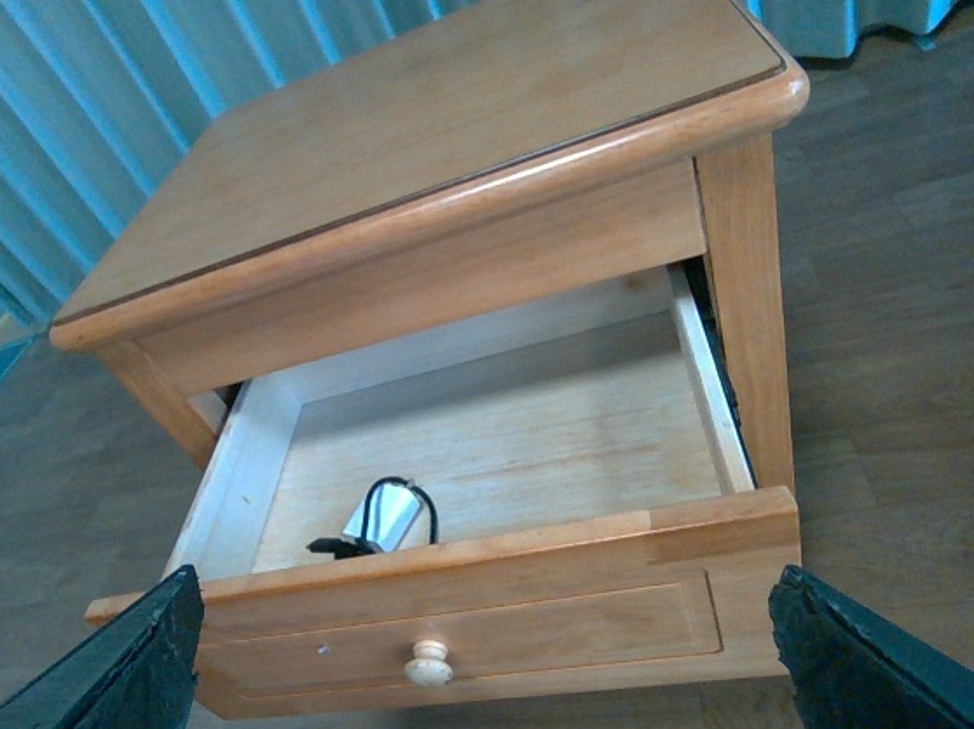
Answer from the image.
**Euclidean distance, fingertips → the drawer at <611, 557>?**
Around 21.9 cm

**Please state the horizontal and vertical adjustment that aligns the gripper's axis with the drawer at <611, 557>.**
7.6 cm right / 13.1 cm down

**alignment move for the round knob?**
0.3 cm left / 21.8 cm down

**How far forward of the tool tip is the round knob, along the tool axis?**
Around 17.1 cm

